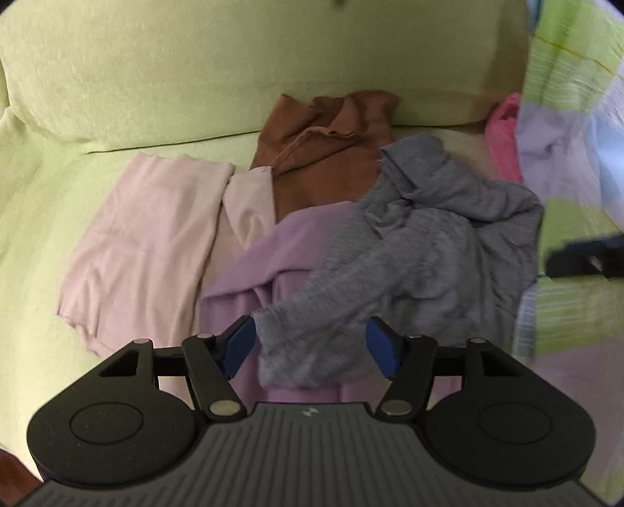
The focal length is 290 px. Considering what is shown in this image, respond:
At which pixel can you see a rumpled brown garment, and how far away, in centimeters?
(323, 155), 26.4 centimeters

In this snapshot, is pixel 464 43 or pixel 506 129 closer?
pixel 464 43

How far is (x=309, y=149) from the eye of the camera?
263mm

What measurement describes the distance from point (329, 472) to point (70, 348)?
32.0 cm

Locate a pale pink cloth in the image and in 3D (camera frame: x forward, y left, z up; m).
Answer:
[148,233], at (0.255, 0.162, 0.023)

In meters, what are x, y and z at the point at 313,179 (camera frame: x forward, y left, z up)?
(0.253, -0.001, 0.069)

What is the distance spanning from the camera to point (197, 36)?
0.211 m

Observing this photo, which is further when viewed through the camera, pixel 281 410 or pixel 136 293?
pixel 136 293

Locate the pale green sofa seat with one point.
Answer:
(46,218)

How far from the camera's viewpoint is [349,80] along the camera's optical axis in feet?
0.858

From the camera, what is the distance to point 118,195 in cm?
28.7

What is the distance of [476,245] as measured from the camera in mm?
210

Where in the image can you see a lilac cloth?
[249, 273]

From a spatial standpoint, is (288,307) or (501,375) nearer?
(501,375)

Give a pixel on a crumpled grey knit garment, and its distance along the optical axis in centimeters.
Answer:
(429, 242), 20.5 centimeters

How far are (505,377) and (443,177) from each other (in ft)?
0.675

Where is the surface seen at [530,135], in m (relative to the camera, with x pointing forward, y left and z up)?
(0.220, -0.227, 0.127)

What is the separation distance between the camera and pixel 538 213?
0.209 metres

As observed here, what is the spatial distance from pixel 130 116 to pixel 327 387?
1.266 ft

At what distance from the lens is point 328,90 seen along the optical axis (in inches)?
10.73

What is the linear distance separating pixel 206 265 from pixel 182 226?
51 millimetres

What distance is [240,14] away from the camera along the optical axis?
0.194 m
